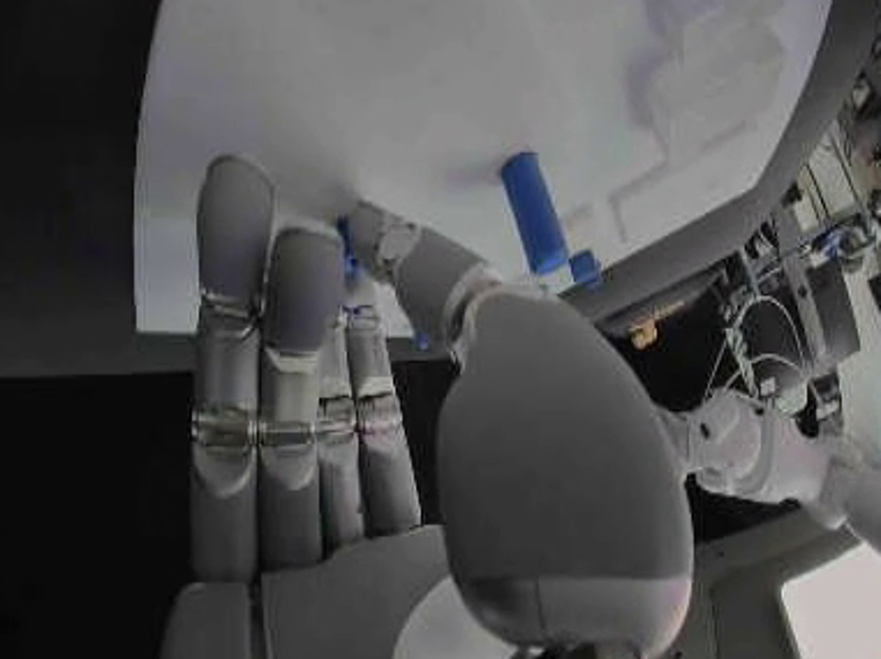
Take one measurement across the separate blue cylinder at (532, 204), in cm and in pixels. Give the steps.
Actual size ~ 3.9 cm
Opposite edges: (518, 156), (552, 271)
Apparent size = sqrt((552 - 518)**2 + (271 - 156)**2) = 120 px
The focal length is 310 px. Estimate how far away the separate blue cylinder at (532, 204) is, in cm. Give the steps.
Distance from the camera = focal length * actual size / apparent size = 310 * 3.9 / 120 = 10.1 cm
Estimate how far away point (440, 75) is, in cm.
7.6
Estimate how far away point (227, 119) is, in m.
0.066
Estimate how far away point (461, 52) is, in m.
0.072
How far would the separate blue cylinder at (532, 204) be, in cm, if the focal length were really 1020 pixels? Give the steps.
Distance from the camera = focal length * actual size / apparent size = 1020 * 3.9 / 120 = 33.1 cm
